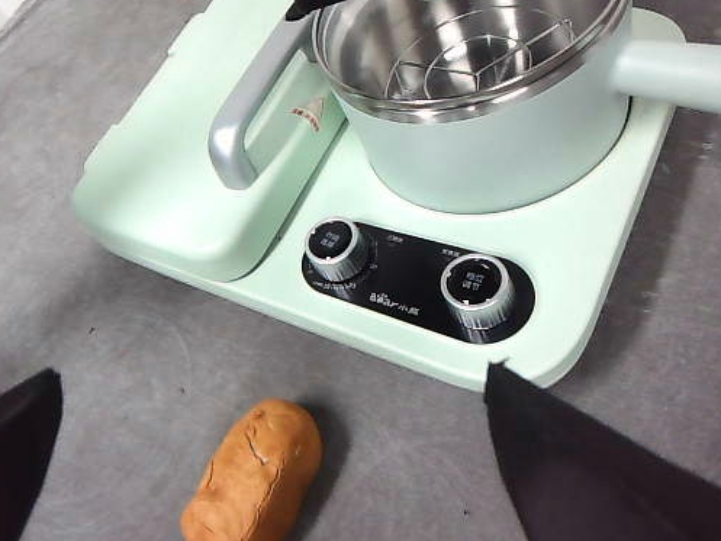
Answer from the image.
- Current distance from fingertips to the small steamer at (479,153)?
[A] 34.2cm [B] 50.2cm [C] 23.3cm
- C
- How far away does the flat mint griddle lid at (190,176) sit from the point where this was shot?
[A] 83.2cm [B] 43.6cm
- B
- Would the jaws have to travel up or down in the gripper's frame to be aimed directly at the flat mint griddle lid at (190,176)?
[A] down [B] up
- A
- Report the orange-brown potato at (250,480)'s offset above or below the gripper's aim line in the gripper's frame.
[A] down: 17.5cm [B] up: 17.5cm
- A
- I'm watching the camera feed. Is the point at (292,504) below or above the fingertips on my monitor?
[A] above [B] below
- B
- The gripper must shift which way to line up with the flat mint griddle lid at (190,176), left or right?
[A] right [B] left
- B
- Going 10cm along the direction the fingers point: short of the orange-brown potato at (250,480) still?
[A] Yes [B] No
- A
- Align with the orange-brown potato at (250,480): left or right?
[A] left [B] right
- A
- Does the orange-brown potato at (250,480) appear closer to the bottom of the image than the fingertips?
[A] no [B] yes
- B
